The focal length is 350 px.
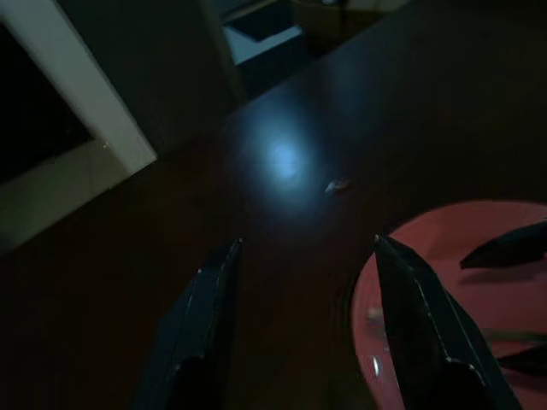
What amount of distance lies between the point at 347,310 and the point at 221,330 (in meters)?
0.232

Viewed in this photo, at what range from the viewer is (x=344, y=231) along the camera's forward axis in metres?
0.349

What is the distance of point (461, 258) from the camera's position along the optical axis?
274 mm

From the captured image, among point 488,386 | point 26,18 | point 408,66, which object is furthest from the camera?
point 26,18

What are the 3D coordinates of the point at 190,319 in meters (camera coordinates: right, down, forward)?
(-0.018, 0.024, 0.072)

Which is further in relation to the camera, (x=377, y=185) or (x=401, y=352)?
(x=377, y=185)

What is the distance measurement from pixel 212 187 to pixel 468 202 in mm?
293

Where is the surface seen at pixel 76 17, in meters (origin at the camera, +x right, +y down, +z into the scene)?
(-0.602, -0.560, 1.036)

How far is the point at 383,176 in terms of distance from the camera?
0.388 metres

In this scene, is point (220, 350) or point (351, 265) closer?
point (220, 350)

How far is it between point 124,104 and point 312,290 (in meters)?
1.154

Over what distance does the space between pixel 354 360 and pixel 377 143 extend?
10.39 inches

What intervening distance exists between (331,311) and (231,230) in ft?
0.492

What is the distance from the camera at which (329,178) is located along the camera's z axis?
0.406 metres

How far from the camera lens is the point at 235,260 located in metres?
0.098

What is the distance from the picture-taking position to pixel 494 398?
6.0 cm

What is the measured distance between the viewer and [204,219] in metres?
0.412

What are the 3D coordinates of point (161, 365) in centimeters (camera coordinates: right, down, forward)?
(-2.1, 2.9, 6.3)

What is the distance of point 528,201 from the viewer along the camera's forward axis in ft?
1.012

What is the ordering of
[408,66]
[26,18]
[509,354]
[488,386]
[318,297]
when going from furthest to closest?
1. [26,18]
2. [408,66]
3. [318,297]
4. [509,354]
5. [488,386]

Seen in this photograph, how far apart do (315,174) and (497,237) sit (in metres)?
0.209

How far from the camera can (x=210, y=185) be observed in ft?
1.493
